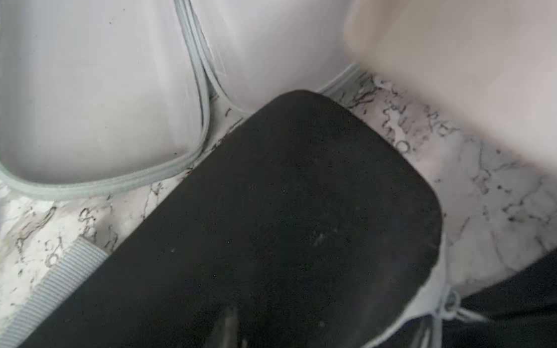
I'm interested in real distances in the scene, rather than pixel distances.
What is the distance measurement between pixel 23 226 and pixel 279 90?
12.6 cm

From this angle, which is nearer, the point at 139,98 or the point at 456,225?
the point at 456,225

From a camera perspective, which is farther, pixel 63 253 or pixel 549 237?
pixel 63 253

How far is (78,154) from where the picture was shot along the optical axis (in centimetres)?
13.0

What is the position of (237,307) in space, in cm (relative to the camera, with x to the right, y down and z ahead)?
(-1.0, 3.0, 8.5)

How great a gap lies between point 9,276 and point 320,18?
167mm

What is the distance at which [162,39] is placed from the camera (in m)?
0.151

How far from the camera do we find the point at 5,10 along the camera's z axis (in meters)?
0.130

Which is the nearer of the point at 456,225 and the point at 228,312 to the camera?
the point at 228,312

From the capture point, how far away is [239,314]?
0.084 meters

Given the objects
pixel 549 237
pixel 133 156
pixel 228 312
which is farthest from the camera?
pixel 133 156

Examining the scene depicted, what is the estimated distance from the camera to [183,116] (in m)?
0.142

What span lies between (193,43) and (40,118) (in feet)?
0.221

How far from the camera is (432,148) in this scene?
122 millimetres

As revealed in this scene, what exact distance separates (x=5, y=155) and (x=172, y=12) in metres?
0.088

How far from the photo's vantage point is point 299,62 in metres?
0.135

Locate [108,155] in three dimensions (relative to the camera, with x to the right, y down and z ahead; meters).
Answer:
(-0.070, -0.007, 0.136)

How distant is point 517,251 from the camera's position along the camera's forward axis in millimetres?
109

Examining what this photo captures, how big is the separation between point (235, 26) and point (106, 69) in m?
0.060

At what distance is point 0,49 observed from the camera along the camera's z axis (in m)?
0.124

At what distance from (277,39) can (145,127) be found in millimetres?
67

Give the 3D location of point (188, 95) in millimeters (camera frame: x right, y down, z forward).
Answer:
(-39, -32, 143)

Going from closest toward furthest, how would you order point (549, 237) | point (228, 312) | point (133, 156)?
1. point (228, 312)
2. point (549, 237)
3. point (133, 156)
